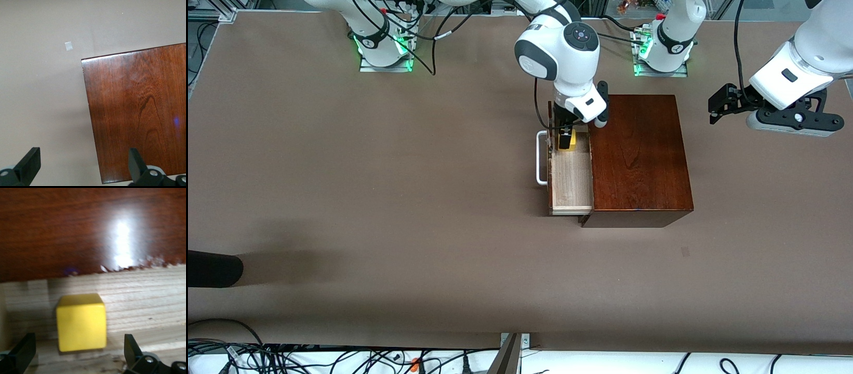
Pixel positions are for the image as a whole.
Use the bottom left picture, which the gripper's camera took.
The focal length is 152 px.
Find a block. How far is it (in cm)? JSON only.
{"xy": [81, 322], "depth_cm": 16.2}
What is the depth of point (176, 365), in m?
0.096
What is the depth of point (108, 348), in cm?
18.3
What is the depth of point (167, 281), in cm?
21.1
